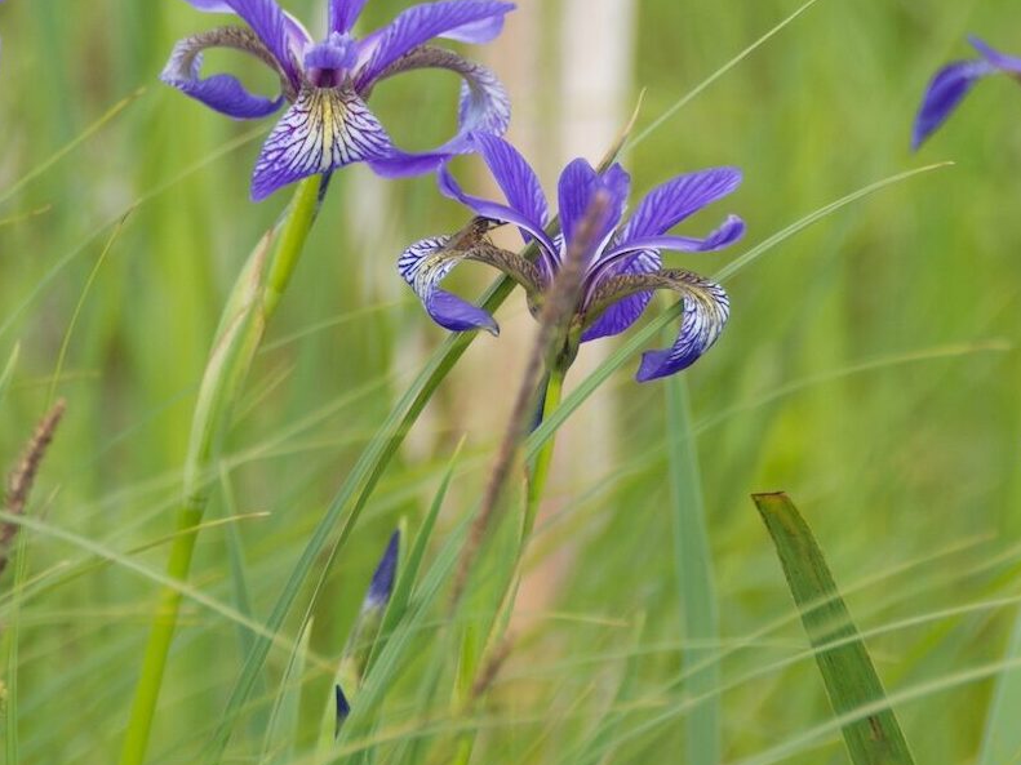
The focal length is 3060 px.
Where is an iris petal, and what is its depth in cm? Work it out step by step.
Location: (319, 139)
Endpoints: (254, 172), (372, 112)
Apparent span = sqrt((372 - 254)**2 + (172 - 112)**2) = 132 px
Real span ~ 2.7 cm
Distance from the camera = focal length * real span / apparent span = 3060 * 2.7 / 132 = 62.6 cm
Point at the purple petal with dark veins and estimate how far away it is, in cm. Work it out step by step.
Location: (427, 30)
Endpoints: (358, 65), (510, 1)
Apparent span = sqrt((510 - 358)**2 + (65 - 1)**2) = 165 px
Real span ~ 3.6 cm
Distance from the camera = focal length * real span / apparent span = 3060 * 3.6 / 165 = 66.8 cm
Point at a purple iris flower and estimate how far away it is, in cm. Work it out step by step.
Location: (333, 63)
Endpoints: (172, 52), (495, 75)
Apparent span = sqrt((495 - 172)**2 + (75 - 52)**2) = 324 px
Real span ~ 7.0 cm
Distance from the camera = focal length * real span / apparent span = 3060 * 7.0 / 324 = 66.1 cm
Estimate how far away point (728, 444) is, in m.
1.05
